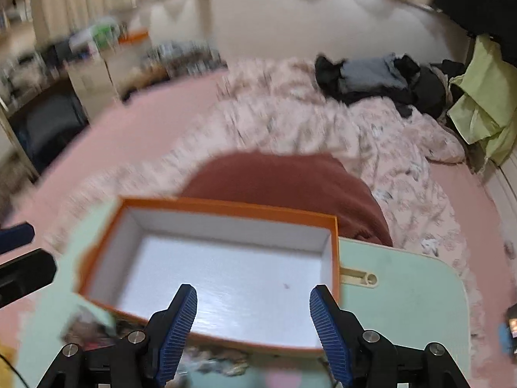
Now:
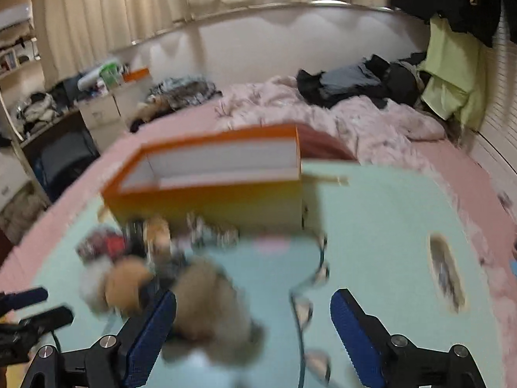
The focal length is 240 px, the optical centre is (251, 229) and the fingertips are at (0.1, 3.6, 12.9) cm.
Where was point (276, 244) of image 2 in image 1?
[286, 377]
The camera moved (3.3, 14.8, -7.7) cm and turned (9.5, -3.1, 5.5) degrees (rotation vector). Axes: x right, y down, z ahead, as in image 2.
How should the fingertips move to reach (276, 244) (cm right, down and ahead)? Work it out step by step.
In image 1: (286, 377)
Lens distortion: too large to triangulate
Depth: about 24.4 cm
Right of the camera = (x - centre x) * depth / focal length = (276 - 251) * 24.4 / 240 = 2.5 cm
Down from the camera = (y - centre y) * depth / focal length = (244 - 229) * 24.4 / 240 = 1.5 cm
From the fingertips = (right, down, depth) - fingertips = (2.5, 1.5, 24.4) - (0.1, 3.6, 12.9) = (2.4, -2.1, 11.5) cm
If I closed now, would that point be between the fingertips? no
